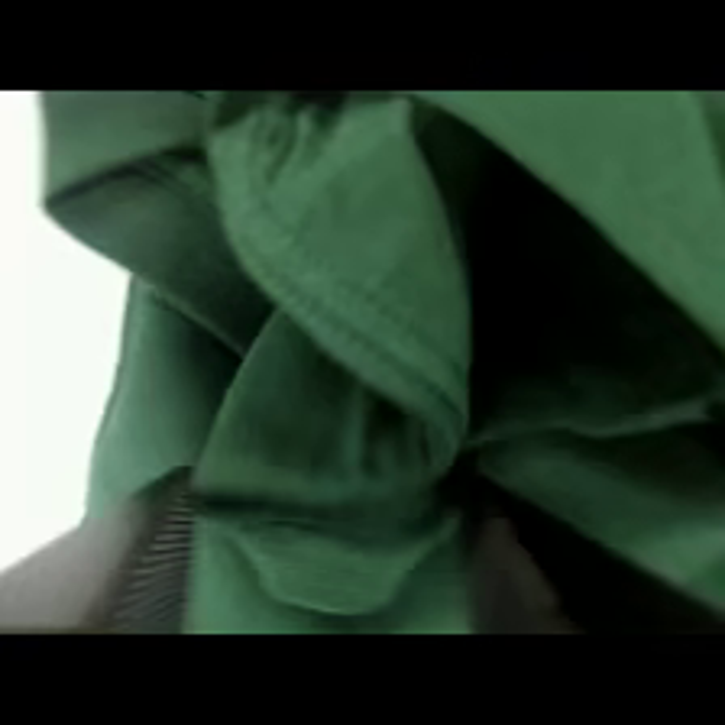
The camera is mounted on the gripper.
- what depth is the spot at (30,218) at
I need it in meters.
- 0.244m.
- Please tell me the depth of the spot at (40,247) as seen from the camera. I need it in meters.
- 0.244m.
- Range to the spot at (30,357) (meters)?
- 0.247m.
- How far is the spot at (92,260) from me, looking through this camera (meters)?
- 0.239m.
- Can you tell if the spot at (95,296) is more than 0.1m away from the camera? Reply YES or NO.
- YES.
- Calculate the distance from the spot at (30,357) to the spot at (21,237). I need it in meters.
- 0.038m.
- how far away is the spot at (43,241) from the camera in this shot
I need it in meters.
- 0.243m.
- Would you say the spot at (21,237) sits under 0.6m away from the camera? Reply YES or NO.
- YES.
